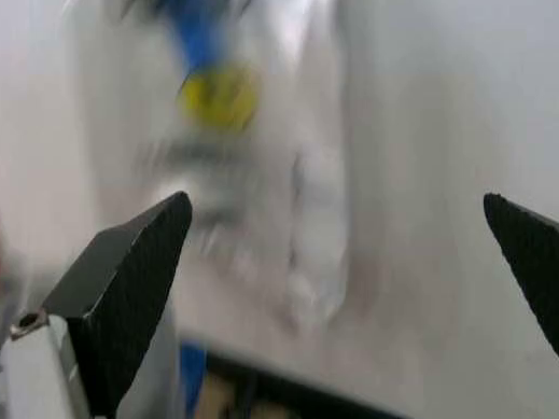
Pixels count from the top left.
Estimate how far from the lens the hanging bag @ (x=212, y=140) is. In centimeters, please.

The depth is 43.2 cm.

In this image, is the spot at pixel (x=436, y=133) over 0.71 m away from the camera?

no

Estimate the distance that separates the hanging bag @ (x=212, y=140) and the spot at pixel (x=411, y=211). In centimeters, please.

It's about 24.1 cm.

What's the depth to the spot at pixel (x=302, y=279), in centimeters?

Roughly 32.4 cm from the viewpoint.

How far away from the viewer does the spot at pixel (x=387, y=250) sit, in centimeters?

36.3 cm.

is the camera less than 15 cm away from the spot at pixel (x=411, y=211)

no

